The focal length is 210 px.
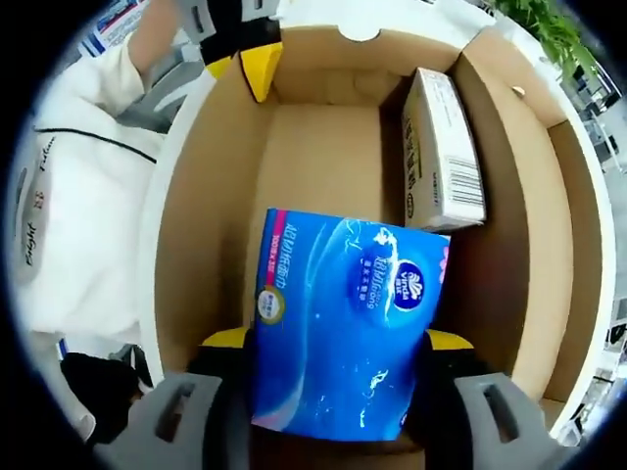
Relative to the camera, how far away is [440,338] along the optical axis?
0.08 metres

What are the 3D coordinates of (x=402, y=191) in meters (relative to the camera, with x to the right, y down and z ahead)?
(0.057, -0.038, 0.155)

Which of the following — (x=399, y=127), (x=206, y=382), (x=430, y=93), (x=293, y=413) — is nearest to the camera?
(x=206, y=382)

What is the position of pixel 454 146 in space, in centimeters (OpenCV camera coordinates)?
(6.8, -5.1, 9.1)

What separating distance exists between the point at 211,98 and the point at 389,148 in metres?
0.14

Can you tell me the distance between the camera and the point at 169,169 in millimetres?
68

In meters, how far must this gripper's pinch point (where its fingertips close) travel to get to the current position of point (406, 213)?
0.09

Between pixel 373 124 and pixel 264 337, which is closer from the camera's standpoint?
pixel 264 337

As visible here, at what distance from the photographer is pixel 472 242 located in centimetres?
9.8

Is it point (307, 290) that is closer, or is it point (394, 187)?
point (307, 290)

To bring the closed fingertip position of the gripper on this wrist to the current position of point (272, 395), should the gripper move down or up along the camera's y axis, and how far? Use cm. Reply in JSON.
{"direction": "down", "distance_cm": 2.7}

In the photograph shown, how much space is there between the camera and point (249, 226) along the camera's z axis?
15.1cm

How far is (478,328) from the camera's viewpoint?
81 millimetres

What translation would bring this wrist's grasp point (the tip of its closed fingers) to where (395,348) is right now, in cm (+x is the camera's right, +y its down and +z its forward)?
(1.9, -0.4, -4.3)

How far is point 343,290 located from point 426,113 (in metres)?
0.12

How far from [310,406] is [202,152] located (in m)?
0.14

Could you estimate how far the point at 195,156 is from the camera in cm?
8.1

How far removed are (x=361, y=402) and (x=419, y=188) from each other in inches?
5.09

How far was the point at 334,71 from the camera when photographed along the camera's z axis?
4.88 inches

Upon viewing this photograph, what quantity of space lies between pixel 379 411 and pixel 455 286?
8.7cm

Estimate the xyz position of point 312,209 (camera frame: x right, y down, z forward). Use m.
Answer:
(-0.014, -0.022, 0.154)

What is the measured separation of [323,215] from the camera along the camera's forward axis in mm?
94

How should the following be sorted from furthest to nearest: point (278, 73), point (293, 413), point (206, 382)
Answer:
point (278, 73) > point (293, 413) > point (206, 382)

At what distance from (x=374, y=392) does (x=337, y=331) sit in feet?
0.13

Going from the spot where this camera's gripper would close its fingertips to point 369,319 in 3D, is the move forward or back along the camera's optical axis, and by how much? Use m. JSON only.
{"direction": "back", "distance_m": 0.042}

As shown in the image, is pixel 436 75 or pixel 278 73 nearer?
pixel 436 75

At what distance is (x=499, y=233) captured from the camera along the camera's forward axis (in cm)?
7.7
